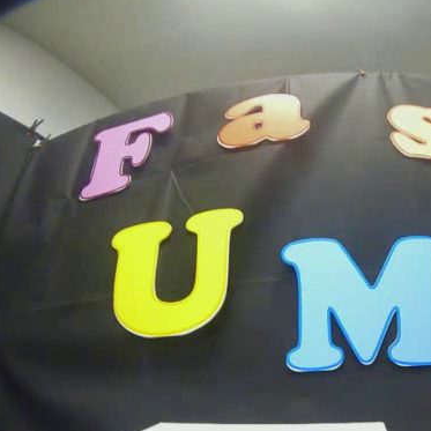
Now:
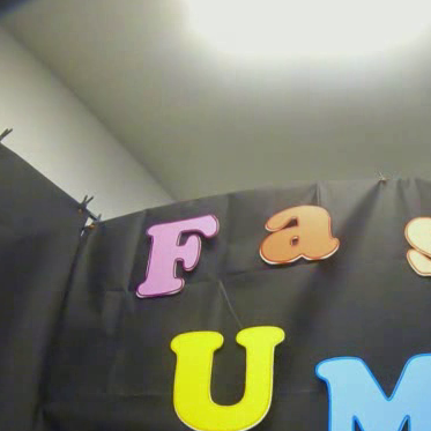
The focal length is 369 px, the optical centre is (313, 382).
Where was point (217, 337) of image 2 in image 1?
[165, 227]
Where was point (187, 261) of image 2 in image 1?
[136, 158]
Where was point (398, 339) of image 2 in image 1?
[381, 221]
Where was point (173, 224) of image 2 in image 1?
[123, 126]
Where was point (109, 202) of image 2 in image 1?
[60, 123]
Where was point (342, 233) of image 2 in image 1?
[314, 116]
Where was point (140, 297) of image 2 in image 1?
[83, 200]
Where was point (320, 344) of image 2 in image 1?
[287, 228]
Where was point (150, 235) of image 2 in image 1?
[98, 140]
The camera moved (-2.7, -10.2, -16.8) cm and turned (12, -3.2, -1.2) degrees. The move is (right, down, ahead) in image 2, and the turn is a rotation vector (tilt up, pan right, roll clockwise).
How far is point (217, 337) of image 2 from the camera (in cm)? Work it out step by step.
Same point in image 1: (165, 227)
Lens distortion: too large to triangulate
Estimated depth ~ 98.9 cm
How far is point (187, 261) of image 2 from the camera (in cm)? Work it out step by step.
Same point in image 1: (136, 158)
Lens distortion: too large to triangulate
Estimated depth ~ 106.1 cm
